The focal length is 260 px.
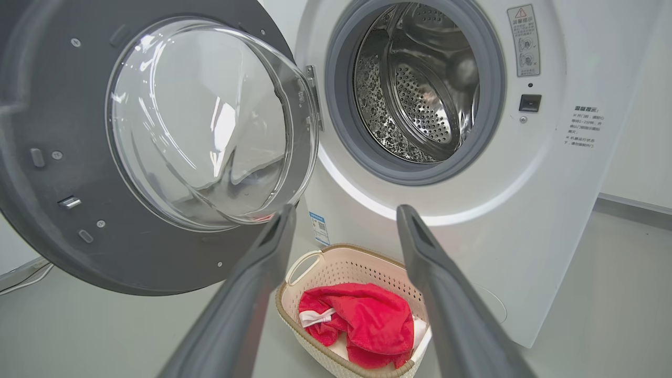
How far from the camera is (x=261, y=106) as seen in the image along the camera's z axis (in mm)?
358

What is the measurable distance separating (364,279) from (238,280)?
0.559m

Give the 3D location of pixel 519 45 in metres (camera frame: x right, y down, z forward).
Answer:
(0.213, -0.185, 0.288)

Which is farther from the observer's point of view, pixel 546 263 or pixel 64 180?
pixel 546 263

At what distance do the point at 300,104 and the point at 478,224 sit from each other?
34.1cm

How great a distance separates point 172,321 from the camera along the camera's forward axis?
0.659 m

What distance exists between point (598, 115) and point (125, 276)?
0.528m

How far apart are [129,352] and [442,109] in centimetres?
100.4

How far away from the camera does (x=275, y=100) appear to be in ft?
1.230

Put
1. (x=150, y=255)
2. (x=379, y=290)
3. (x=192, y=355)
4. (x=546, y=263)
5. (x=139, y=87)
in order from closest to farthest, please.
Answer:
(x=192, y=355), (x=139, y=87), (x=150, y=255), (x=546, y=263), (x=379, y=290)

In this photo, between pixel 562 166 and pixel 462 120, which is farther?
pixel 462 120

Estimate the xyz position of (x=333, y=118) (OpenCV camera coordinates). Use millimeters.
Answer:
(-2, -182, 535)

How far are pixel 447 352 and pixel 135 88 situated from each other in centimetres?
33.4

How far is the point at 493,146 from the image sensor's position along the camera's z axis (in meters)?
0.358

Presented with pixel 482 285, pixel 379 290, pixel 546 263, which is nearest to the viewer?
pixel 546 263

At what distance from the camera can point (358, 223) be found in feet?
2.001

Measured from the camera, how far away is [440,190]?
0.446m

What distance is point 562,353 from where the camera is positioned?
47.1cm

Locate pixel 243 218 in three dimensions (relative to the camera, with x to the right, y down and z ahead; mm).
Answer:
(-119, 16, 337)

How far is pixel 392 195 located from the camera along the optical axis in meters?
0.520

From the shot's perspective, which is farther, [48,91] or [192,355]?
[48,91]

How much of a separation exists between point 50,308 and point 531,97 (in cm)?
126.3

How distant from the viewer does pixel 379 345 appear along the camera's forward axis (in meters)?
0.446
